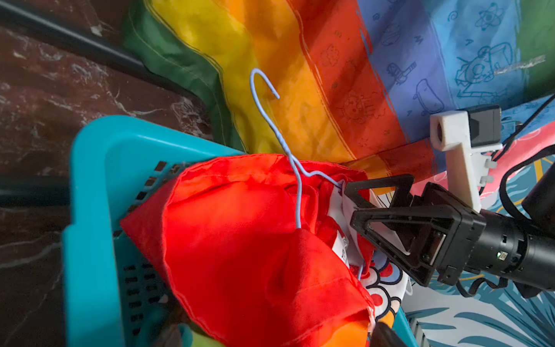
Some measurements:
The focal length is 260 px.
Give me the range from the camera to point <340, 317>. Measure in centimeters.
14.0
Camera distance of point <491, 53> in centimeters?
22.3
Compute the depth of point <284, 128> in camera coordinates. Measure in centimeters.
29.2
Can you tell me whether point <16, 146> or point <374, 87> is closer to the camera?
point <16, 146>
Compute the depth of point <452, 186> in camera coordinates. Measure in centimeters.
23.9
Estimate depth: point <365, 140>. Measure in centimeters.
27.1
If you stretched a string from point <452, 186> straight to point <491, 53>, how long would it be in centimeters?
10.8
